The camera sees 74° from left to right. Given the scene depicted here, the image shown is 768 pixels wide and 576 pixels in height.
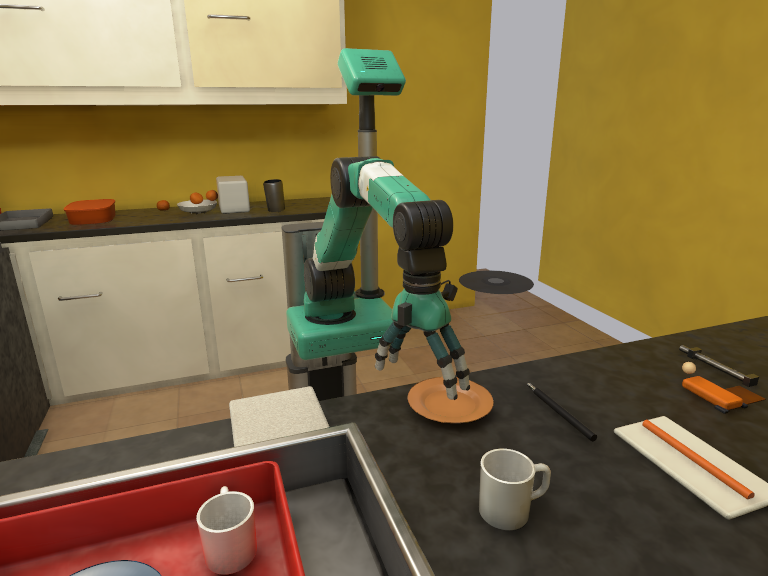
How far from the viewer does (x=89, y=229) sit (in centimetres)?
251.0

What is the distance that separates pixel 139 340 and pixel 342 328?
74.91 inches

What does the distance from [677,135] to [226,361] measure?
3055mm

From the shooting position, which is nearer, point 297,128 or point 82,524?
point 82,524

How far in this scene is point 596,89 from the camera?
145.42 inches

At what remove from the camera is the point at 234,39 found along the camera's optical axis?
96.69 inches

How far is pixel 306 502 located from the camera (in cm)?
79.0

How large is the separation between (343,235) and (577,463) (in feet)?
2.134

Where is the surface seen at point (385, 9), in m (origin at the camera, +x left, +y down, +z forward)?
(-0.009, -1.722, 3.130)

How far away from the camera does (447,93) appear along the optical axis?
3431 millimetres

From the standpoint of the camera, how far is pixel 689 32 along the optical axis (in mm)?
2962

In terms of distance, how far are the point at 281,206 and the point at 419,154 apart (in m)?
1.123

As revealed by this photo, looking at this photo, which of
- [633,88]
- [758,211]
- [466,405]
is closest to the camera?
[466,405]

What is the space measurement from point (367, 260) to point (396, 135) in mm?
2147

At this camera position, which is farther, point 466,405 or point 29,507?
point 466,405

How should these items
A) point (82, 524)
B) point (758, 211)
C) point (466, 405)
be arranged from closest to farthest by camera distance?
point (82, 524)
point (466, 405)
point (758, 211)

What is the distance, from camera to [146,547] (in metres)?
0.702

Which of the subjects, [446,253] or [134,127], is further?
[446,253]

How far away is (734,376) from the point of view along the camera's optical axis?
117.5cm

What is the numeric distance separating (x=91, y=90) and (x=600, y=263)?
344.4 centimetres

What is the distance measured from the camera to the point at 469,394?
1.104 metres

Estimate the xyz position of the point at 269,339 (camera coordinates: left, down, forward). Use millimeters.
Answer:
(680, 306, 3007)

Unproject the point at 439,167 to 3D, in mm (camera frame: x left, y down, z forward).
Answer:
(-393, -852, 3581)
